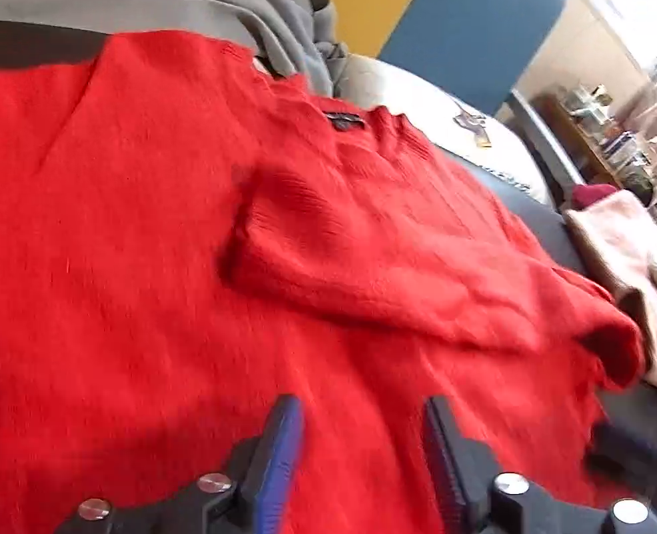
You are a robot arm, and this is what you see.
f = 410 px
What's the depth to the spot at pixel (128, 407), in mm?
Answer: 121 millimetres
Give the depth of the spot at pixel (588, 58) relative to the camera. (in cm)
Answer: 111.1 centimetres
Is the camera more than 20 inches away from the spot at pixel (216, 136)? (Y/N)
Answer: N
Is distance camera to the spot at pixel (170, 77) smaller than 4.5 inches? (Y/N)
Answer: N
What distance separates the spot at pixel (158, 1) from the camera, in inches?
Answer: 16.6 inches
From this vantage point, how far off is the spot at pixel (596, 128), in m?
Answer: 1.126 metres
